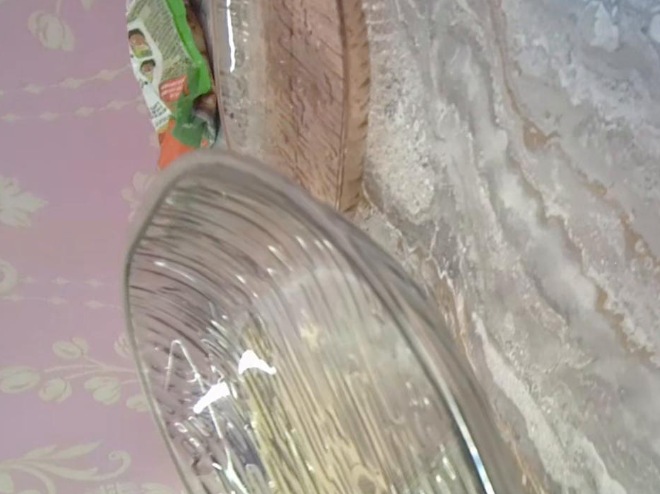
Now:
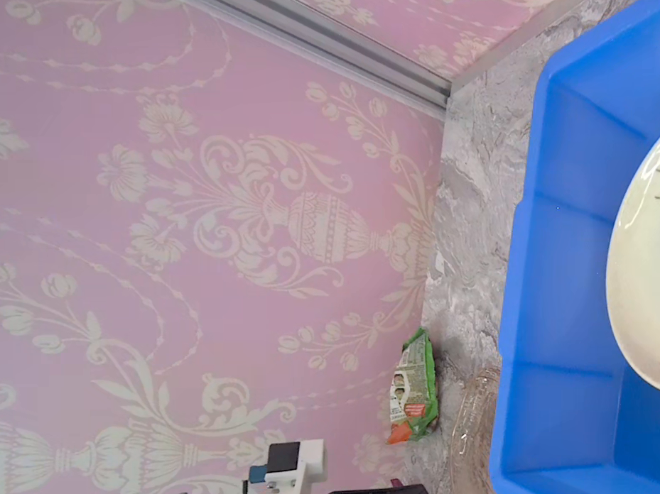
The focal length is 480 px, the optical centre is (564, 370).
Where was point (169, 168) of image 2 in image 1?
out of view
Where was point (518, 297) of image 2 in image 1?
out of view
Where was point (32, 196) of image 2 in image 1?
out of view
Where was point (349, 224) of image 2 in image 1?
out of view
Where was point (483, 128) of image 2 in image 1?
out of view
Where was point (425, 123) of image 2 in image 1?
out of view
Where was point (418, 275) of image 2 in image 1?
out of view
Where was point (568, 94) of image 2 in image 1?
out of view
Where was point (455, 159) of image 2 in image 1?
out of view
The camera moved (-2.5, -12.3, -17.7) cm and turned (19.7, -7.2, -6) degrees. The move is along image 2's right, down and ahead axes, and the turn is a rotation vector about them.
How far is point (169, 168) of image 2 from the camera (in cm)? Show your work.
In image 1: out of view, so can't triangulate
Depth ≈ 51.5 cm
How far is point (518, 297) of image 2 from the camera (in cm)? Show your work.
In image 1: out of view, so can't triangulate
Depth ≈ 28.5 cm
